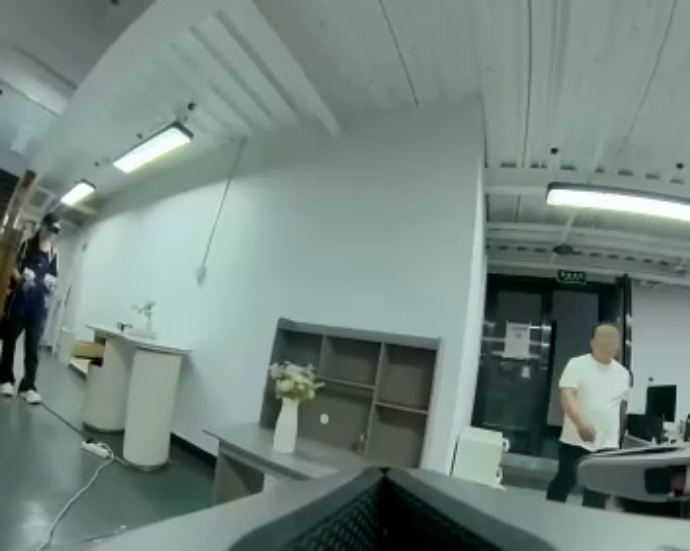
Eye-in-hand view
Need depth of the grey desk at (241, 450) from the camera. 3.5ft
Need depth of the spot at (196, 286) from the camera. 7.3ft
Need depth of the spot at (135, 467) from the camera. 4.4ft
Need depth of the spot at (151, 311) from the camera. 7.3ft
Need depth of the spot at (258, 184) from the camera. 7.6ft
